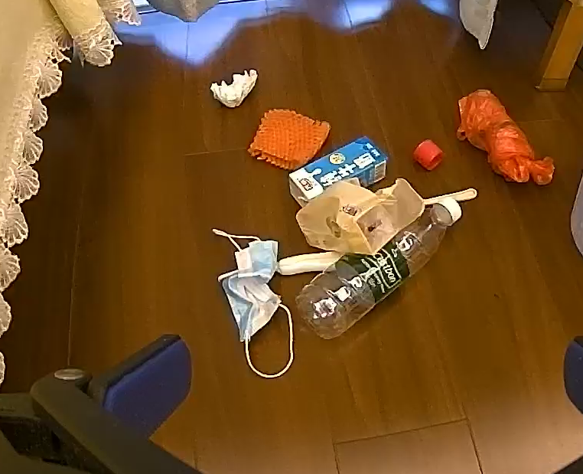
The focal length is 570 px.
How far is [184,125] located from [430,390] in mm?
500

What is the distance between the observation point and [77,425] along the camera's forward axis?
0.268 feet

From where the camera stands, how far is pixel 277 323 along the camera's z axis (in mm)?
637

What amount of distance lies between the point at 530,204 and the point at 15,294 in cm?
68.4

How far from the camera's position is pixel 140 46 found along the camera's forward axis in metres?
0.920

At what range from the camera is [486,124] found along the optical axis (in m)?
0.717

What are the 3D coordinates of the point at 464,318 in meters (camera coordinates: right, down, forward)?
(0.195, 0.095, 0.626)

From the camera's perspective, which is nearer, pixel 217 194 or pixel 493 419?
pixel 493 419

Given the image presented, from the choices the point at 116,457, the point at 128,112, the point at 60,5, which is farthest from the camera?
the point at 128,112

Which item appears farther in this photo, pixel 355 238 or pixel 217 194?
pixel 217 194

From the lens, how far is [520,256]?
66.4 cm

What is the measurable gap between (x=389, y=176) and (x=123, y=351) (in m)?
0.404

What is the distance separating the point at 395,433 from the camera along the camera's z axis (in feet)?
1.841

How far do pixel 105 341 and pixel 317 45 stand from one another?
573 millimetres

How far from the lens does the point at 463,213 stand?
0.705 meters

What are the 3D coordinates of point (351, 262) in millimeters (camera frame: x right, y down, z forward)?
(64, 27, 610)

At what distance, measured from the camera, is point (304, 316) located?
1.988 ft

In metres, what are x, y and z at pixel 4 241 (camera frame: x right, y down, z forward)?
(-0.307, 0.009, 0.549)

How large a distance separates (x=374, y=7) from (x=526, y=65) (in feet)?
0.961

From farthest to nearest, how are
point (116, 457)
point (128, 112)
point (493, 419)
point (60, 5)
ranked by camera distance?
point (128, 112), point (60, 5), point (493, 419), point (116, 457)

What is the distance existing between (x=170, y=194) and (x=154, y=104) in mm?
182

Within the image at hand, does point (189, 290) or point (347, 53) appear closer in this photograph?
point (189, 290)

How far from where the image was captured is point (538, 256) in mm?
662
